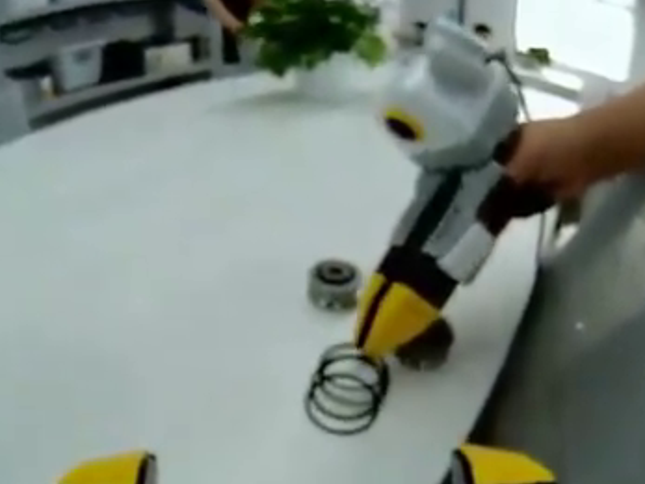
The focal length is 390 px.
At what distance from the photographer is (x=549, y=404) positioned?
0.243 meters

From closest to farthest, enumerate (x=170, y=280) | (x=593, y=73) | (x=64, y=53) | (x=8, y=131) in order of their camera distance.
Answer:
(x=170, y=280) → (x=8, y=131) → (x=64, y=53) → (x=593, y=73)

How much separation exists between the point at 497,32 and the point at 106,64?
444.5 centimetres

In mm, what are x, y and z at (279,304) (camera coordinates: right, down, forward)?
(-33, 48, 301)

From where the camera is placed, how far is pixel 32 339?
0.815 feet

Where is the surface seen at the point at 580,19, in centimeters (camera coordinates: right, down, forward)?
(312.4, -271.2, 346.0)

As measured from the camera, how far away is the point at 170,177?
521 mm

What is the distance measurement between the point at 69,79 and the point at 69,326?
7.607 feet

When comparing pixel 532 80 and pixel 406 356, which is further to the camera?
pixel 532 80

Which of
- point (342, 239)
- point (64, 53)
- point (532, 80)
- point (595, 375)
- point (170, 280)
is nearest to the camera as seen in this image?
point (595, 375)

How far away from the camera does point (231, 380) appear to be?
0.235 metres

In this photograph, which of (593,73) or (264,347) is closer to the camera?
(264,347)

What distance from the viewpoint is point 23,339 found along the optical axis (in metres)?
0.246

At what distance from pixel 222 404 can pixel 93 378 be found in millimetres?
95

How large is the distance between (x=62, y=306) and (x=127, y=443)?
0.161 meters

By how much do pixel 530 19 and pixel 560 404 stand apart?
5.252 metres

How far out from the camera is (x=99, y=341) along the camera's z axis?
25.4 centimetres

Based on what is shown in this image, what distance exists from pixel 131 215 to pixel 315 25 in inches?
25.03

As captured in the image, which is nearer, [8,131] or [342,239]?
[342,239]

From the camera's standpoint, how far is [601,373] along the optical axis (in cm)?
20.8

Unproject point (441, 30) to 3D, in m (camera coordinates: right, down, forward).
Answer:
(0.068, -0.120, 0.196)

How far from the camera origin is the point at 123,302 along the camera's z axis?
0.968 feet

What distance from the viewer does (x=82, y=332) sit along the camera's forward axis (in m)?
0.261
